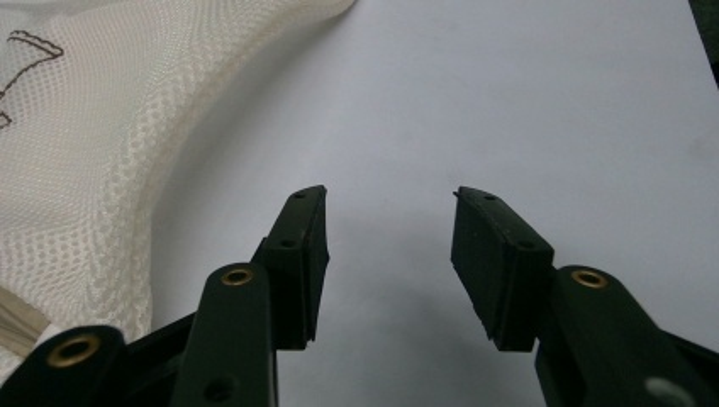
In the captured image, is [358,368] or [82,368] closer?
[82,368]

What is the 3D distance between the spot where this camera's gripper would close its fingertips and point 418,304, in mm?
33

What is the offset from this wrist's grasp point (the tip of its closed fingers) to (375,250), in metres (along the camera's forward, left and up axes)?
(0.027, 0.003, -0.011)

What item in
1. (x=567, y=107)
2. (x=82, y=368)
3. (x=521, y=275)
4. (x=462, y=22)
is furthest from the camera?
(x=462, y=22)

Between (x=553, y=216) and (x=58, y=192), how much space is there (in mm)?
224

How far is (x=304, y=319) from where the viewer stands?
0.076 m

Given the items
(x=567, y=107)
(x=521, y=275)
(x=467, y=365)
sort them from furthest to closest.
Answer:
(x=567, y=107)
(x=467, y=365)
(x=521, y=275)

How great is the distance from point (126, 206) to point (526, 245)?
12.3cm

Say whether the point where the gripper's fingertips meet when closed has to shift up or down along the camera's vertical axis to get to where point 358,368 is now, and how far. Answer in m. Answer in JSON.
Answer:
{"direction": "down", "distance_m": 0.046}

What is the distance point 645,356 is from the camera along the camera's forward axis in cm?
5.2

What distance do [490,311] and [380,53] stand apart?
0.169 meters

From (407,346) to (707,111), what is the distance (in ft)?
0.531

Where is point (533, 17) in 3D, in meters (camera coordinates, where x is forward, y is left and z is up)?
(0.209, -0.100, 0.106)

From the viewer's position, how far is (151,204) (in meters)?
0.132

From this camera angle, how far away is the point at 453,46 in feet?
0.667

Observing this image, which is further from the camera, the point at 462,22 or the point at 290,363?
the point at 462,22

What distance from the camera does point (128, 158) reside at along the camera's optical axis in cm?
12.8

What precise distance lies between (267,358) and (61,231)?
15.6cm

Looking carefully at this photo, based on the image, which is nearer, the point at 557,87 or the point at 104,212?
the point at 104,212

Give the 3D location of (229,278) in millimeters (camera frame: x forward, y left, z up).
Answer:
(71, 25, -15)

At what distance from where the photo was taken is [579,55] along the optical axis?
0.186m

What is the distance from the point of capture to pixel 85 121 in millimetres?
209

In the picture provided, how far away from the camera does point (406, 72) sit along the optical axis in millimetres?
196

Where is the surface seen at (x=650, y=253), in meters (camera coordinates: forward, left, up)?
(0.125, -0.099, -0.017)

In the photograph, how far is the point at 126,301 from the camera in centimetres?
11.7

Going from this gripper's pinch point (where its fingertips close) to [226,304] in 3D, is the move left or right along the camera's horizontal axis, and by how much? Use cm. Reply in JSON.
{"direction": "left", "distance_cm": 3.1}

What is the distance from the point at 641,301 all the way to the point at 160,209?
0.189m
